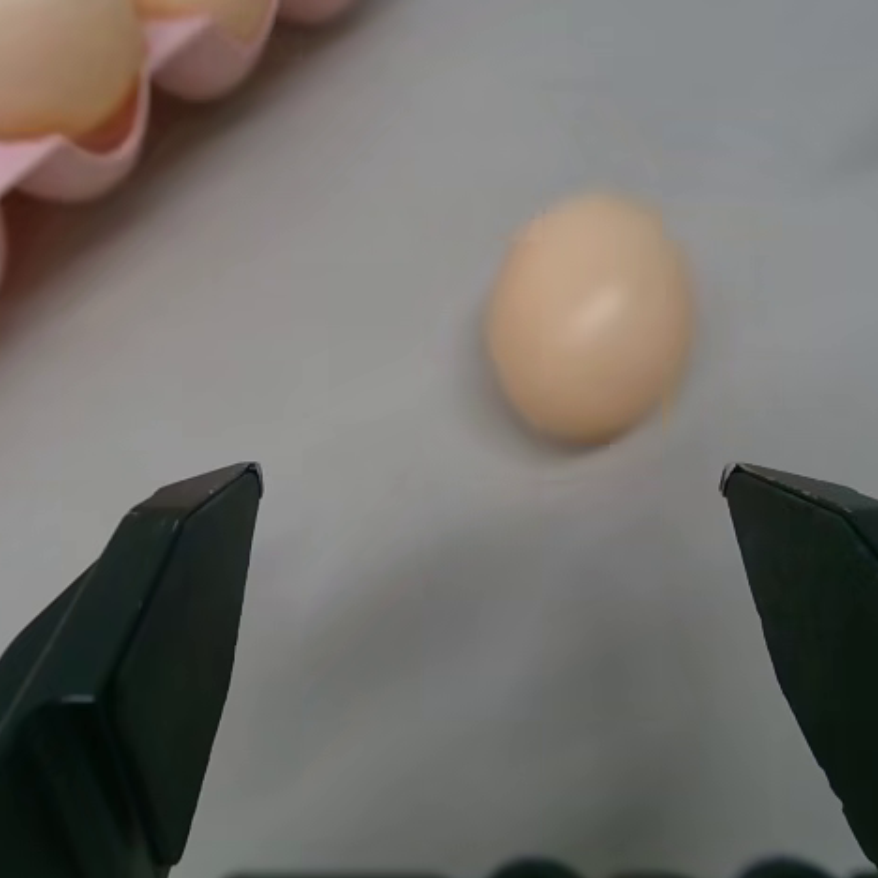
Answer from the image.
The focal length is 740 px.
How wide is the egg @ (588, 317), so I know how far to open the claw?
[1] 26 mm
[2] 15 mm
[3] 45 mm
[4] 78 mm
3
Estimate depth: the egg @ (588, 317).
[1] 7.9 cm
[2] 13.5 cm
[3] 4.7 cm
2
